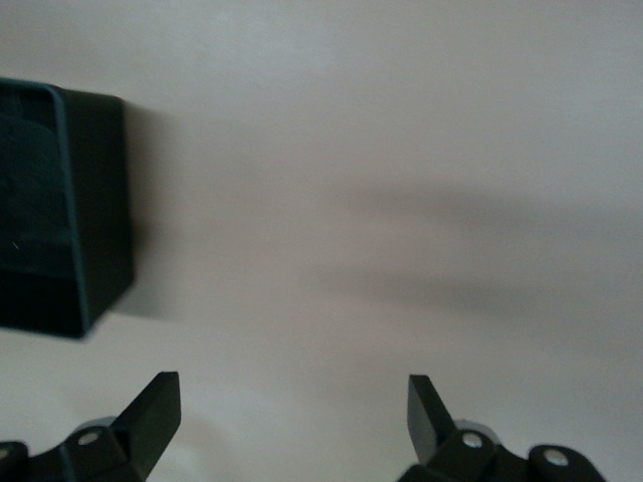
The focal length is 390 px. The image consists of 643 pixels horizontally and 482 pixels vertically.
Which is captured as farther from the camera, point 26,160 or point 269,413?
point 269,413

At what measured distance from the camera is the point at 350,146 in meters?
0.385

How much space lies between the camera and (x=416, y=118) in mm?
371

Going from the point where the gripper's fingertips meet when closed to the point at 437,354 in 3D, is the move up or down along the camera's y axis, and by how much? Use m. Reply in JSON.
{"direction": "down", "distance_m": 0.070}

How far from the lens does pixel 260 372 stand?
48.1 cm

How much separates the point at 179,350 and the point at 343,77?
372mm

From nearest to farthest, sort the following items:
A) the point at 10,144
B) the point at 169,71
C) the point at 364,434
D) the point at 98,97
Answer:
the point at 98,97 → the point at 169,71 → the point at 10,144 → the point at 364,434

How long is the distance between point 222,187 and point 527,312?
357 millimetres

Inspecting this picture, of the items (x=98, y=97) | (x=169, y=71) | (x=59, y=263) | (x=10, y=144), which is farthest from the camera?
(x=59, y=263)

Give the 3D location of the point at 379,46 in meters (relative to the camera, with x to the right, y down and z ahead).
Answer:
(0.051, -0.180, 0.355)

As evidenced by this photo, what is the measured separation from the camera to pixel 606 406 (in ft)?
1.468

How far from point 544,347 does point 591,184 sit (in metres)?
0.185

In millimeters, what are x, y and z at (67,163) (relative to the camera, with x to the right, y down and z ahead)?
(-209, -65, 315)

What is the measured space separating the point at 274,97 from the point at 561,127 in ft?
0.893

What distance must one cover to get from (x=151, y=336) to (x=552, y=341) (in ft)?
1.549

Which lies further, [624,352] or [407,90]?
[624,352]

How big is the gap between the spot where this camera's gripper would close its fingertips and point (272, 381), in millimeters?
343

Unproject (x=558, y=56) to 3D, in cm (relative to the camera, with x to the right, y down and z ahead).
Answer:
(20.8, -16.5, 34.2)

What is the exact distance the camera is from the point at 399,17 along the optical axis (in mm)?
345

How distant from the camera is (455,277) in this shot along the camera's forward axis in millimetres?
417

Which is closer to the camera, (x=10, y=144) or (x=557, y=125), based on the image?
(x=557, y=125)

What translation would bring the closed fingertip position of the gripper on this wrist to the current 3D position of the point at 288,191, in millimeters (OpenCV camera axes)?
(-26, -113, 242)

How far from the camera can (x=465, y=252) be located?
0.407 m

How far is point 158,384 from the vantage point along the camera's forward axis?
5.35 inches

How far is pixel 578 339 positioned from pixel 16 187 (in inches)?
25.38

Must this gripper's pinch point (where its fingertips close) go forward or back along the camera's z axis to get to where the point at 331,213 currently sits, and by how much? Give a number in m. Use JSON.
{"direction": "forward", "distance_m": 0.245}

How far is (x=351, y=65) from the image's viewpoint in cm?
36.2
